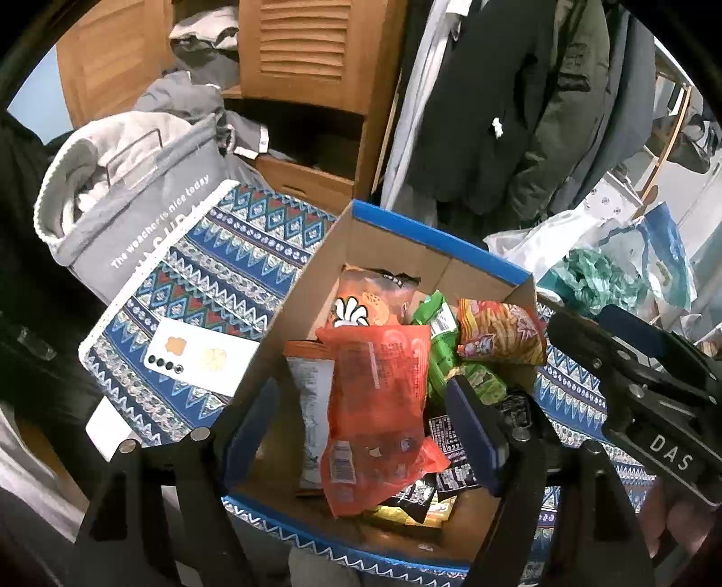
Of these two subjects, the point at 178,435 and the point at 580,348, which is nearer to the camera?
the point at 580,348

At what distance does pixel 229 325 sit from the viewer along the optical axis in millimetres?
321

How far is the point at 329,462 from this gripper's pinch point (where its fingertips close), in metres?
0.089

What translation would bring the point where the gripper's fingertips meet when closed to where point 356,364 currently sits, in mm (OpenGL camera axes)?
(-2, -9, -66)

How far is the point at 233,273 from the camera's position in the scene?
35.7cm

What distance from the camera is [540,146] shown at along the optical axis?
1.173ft

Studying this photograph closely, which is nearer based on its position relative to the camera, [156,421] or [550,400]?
[156,421]

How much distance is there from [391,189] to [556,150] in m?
0.403

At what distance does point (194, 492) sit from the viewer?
4.6 cm

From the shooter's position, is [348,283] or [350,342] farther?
[348,283]

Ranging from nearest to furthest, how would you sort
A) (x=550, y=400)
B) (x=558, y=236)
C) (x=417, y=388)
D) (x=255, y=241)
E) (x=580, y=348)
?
(x=580, y=348), (x=417, y=388), (x=550, y=400), (x=255, y=241), (x=558, y=236)

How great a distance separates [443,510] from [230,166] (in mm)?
904

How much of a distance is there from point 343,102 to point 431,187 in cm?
29.3

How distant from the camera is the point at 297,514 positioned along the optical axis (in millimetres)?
168

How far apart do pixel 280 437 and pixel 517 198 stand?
0.558 meters

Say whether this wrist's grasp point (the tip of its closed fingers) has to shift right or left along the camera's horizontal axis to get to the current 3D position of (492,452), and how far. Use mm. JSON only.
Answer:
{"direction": "right", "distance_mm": 39}

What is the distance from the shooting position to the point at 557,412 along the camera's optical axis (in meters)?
0.301

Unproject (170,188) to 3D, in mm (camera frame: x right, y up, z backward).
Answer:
(-303, 185, -341)

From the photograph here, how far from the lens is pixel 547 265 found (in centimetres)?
43.9

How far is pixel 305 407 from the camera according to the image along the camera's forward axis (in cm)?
21.3

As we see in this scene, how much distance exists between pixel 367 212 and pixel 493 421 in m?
0.264

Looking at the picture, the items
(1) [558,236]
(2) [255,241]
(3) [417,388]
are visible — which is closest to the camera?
(3) [417,388]

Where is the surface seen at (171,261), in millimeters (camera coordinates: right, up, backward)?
(-280, 63, -341)

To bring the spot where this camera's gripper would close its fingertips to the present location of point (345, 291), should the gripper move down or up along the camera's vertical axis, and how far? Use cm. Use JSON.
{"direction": "up", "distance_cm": 4.9}

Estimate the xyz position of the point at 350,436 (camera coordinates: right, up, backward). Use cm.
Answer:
(-0.6, -9.0, -17.3)

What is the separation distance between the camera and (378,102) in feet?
1.700

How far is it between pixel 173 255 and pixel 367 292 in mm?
296
